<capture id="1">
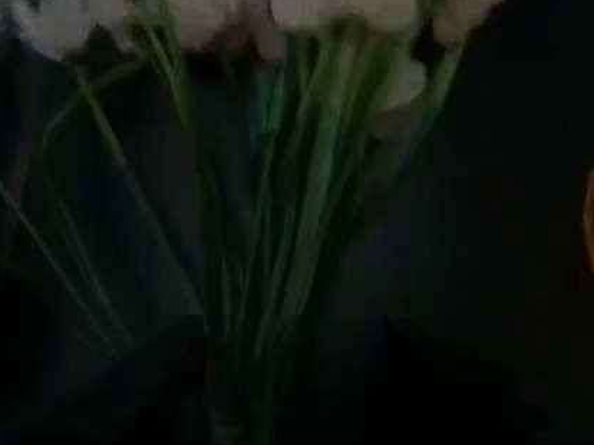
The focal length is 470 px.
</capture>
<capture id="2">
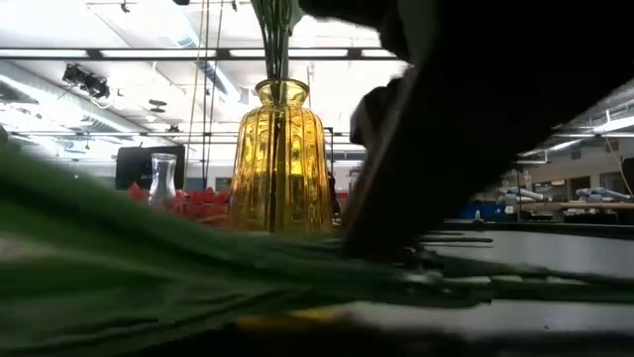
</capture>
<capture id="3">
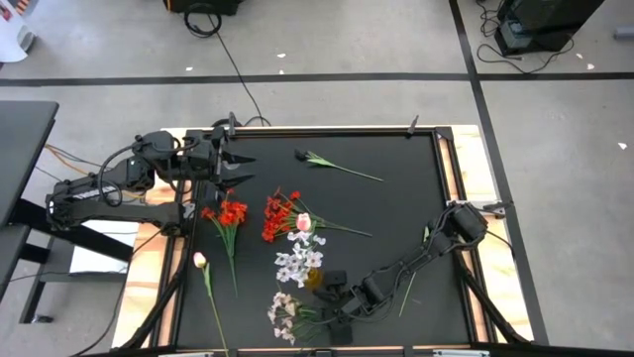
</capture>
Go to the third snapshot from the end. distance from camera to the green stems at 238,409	12 centimeters
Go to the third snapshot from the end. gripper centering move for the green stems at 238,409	left 1 centimeter; down 2 centimeters
